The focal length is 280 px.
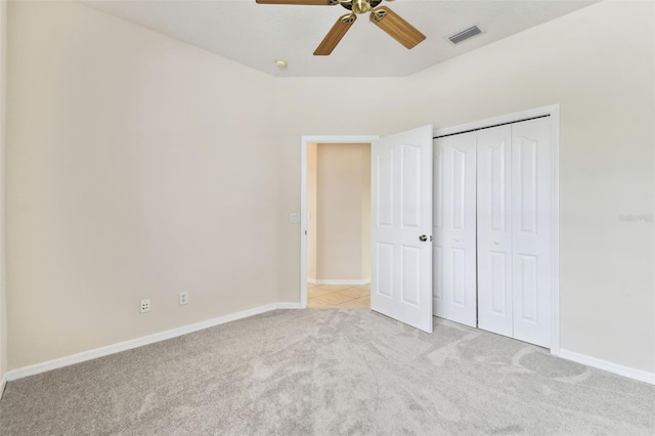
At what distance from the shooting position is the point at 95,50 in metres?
2.27

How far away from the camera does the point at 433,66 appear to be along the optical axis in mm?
3084

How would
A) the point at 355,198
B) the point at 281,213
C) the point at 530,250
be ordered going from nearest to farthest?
the point at 530,250 → the point at 281,213 → the point at 355,198

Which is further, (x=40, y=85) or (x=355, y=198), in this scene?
(x=355, y=198)

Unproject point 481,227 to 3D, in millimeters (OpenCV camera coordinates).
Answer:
(1545, 98, 2814)

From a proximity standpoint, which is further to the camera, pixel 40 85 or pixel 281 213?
pixel 281 213

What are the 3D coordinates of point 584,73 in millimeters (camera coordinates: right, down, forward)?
(2009, -1130, 2189)

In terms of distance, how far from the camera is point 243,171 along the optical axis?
3152 millimetres

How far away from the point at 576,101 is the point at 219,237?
11.2 feet

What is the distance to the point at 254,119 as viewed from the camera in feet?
10.6

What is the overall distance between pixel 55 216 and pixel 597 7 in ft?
14.4

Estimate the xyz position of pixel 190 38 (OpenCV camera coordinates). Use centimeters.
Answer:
(-129, -169, 264)

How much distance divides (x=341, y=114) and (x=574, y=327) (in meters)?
3.01

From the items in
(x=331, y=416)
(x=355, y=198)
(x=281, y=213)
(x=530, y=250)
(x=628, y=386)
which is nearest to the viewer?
(x=331, y=416)

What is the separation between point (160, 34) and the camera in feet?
8.44

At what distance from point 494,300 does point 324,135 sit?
2537 mm

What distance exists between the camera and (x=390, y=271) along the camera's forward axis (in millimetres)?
3162

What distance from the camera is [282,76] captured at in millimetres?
3363

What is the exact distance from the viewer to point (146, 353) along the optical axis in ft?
7.64

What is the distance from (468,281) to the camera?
293 centimetres

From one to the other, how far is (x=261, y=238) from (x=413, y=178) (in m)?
1.84

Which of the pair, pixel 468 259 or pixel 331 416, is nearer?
pixel 331 416

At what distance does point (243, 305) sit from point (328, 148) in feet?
9.15
